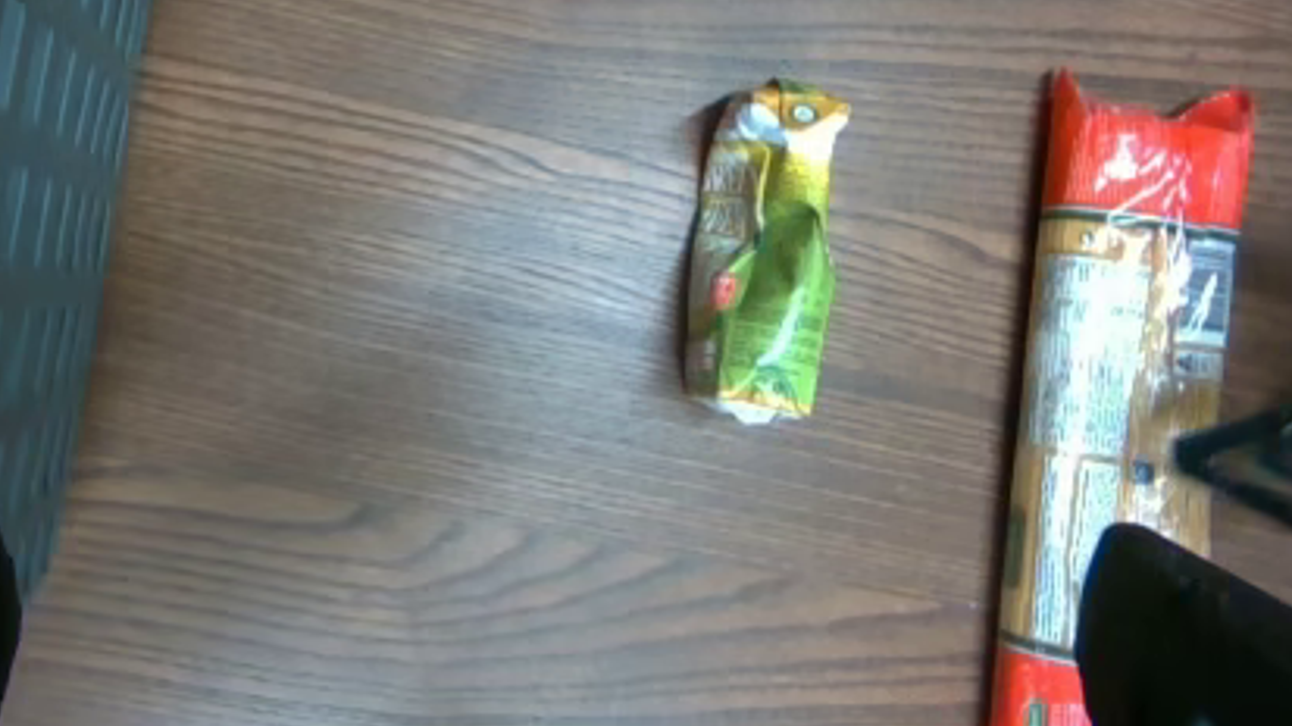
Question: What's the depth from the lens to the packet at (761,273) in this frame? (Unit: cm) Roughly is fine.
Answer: 39 cm

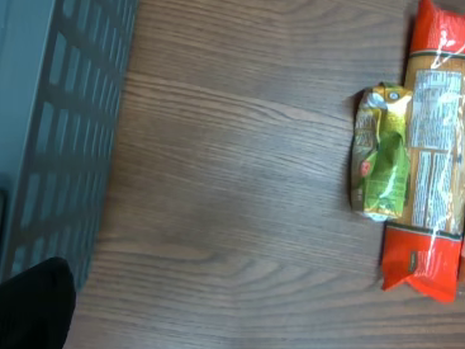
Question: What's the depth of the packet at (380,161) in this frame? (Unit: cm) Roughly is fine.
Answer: 39 cm

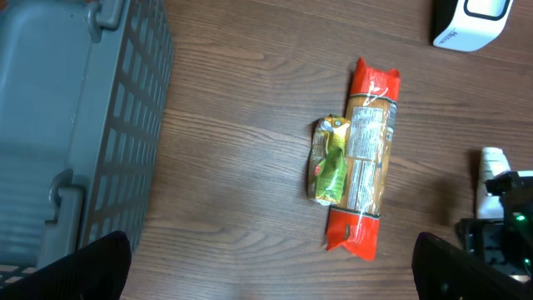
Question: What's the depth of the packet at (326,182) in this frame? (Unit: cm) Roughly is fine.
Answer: 38 cm

